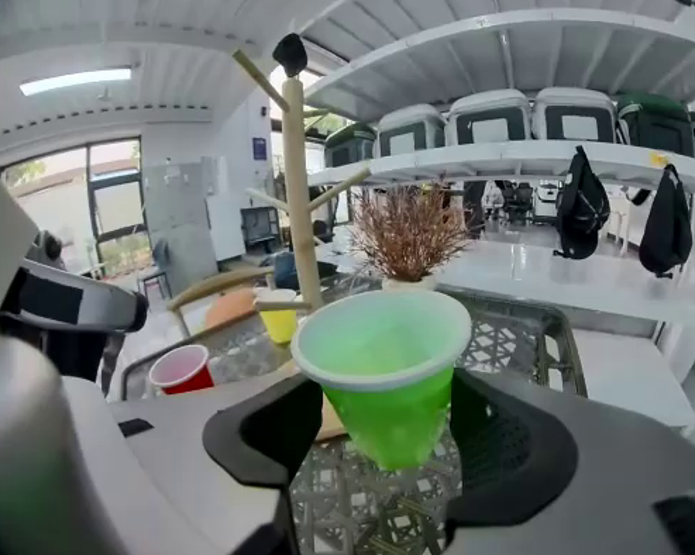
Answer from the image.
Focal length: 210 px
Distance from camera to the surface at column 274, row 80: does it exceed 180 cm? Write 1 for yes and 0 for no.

1

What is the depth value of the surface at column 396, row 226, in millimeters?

The surface at column 396, row 226 sits about 306 mm away.

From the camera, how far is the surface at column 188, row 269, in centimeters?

Looks like 306.8 cm.

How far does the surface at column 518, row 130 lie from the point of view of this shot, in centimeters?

Approximately 45.0 cm.

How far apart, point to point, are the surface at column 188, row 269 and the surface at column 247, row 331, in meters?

About 3.503 m, straight-line.

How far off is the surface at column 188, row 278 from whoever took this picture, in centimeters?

Somewhere near 309.1 cm.

